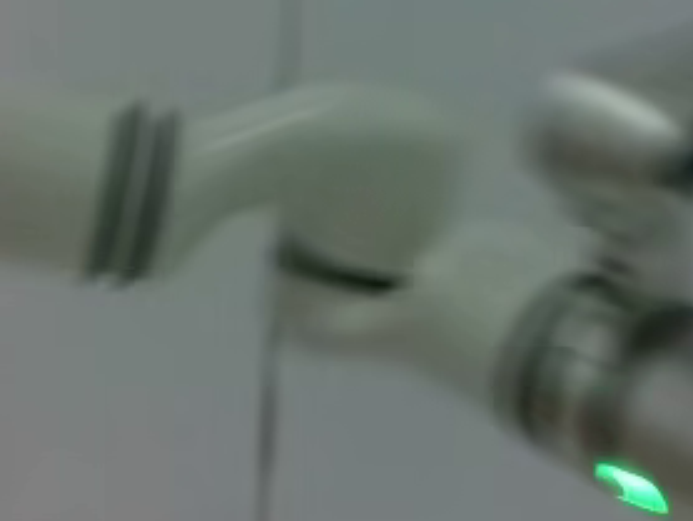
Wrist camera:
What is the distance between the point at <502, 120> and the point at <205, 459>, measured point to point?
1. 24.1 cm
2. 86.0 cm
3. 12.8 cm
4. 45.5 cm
1

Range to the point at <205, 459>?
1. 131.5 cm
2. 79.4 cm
2

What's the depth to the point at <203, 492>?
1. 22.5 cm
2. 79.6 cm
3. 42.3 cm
2

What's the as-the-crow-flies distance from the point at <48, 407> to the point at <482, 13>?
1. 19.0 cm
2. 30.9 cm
2

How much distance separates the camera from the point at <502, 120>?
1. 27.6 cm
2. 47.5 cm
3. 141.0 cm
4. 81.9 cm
4

